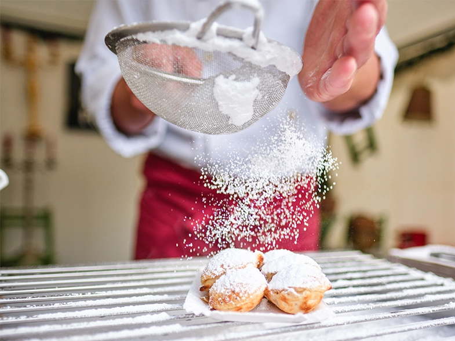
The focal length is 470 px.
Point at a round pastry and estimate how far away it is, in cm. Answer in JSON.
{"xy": [297, 288], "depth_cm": 44.0}
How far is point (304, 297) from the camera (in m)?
0.438
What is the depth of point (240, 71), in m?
0.457
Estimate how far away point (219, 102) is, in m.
0.477
